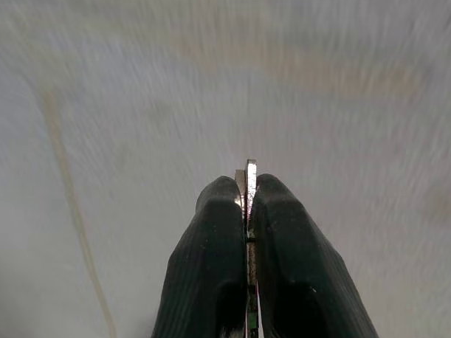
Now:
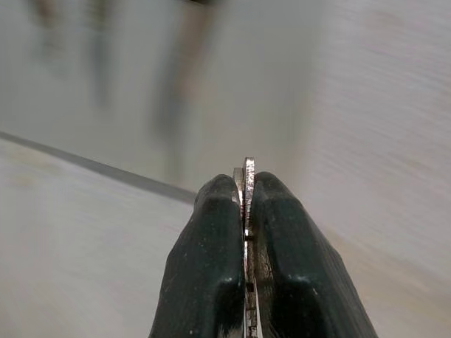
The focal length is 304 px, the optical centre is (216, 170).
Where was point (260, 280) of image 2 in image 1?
on the gripper
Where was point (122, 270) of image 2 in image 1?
out of view
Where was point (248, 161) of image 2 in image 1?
moved
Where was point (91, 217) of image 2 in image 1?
out of view
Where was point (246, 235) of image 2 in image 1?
moved
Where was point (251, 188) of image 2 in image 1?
moved
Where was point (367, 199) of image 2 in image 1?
out of view
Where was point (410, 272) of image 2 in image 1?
[275, 8]
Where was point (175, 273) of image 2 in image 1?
on the gripper
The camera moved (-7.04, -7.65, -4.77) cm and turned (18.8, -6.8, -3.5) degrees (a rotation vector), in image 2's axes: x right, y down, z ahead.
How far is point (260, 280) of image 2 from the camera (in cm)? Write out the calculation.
Same point in image 1: it moves with the camera, so can't triangulate
Depth by eye ≈ 7.1 cm
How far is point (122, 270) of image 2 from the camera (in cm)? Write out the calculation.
Same point in image 1: out of view, so can't triangulate
Depth by eye ≈ 27.2 cm
